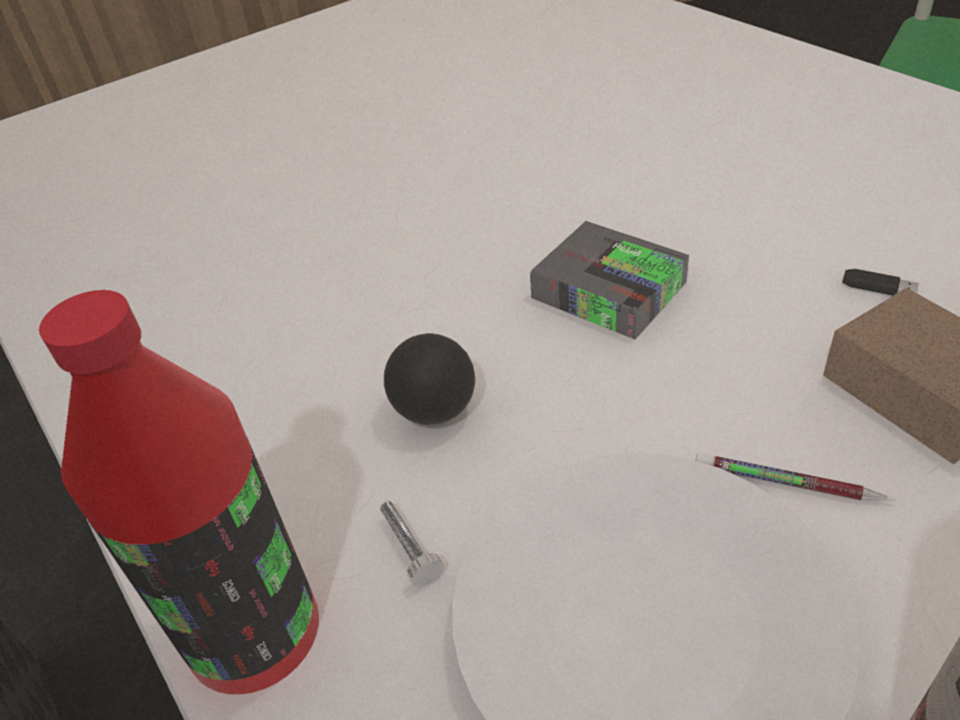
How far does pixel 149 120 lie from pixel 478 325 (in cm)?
50.9

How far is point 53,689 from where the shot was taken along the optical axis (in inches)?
52.10

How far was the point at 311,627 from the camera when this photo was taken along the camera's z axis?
418mm

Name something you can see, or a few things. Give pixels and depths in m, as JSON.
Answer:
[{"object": "USB stick", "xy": [876, 282], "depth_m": 0.574}, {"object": "box", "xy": [609, 278], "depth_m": 0.576}]

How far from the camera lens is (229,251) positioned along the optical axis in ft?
2.26

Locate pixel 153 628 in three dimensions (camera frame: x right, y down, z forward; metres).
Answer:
(-0.171, 0.141, 0.437)

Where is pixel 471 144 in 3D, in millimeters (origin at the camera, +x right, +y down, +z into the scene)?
(-8, -202, 783)

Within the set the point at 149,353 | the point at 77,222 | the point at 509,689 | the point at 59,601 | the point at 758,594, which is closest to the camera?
the point at 149,353

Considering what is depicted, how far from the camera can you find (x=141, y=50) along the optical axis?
2.79 m

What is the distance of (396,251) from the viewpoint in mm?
667

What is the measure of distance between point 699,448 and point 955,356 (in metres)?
0.15

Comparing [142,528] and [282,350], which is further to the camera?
[282,350]

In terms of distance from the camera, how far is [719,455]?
0.49 meters

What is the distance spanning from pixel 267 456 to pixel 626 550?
0.745 ft

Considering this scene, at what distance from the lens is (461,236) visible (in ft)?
2.21

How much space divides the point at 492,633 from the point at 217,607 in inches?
5.12

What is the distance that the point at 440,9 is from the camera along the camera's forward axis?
104.0 cm
